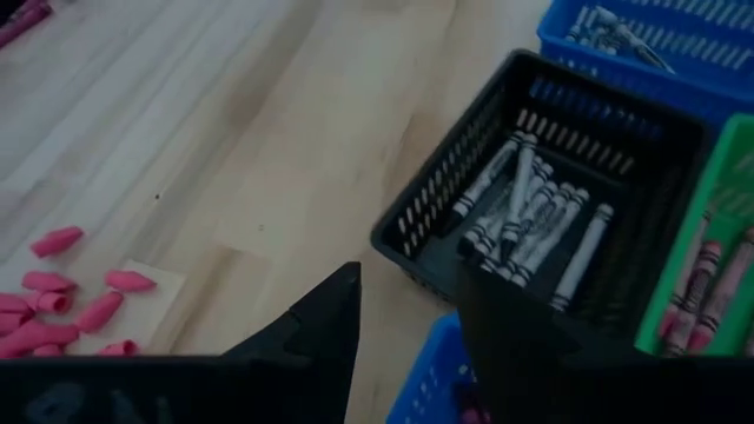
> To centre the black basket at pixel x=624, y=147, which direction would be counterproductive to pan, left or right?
left
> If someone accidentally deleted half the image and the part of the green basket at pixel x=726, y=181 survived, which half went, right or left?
left
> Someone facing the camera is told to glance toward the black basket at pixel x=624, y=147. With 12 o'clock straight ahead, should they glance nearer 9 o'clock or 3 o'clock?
9 o'clock
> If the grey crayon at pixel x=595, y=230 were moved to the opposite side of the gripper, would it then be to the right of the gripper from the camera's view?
no
